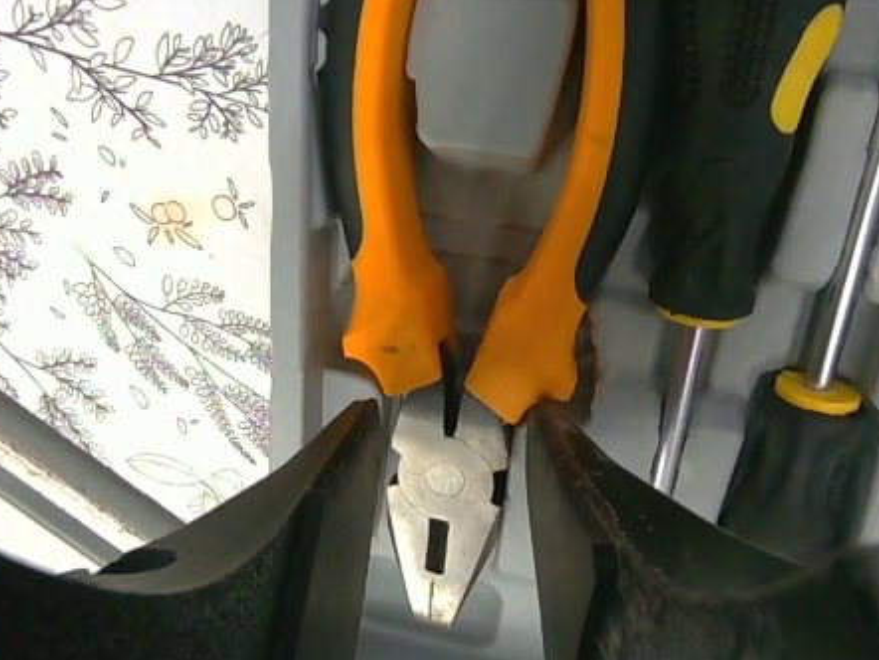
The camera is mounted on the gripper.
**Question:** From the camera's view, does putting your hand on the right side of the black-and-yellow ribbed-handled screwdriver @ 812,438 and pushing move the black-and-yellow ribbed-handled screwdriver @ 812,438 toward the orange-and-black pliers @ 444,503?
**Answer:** yes

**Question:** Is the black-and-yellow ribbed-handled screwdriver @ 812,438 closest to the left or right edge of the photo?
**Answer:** right

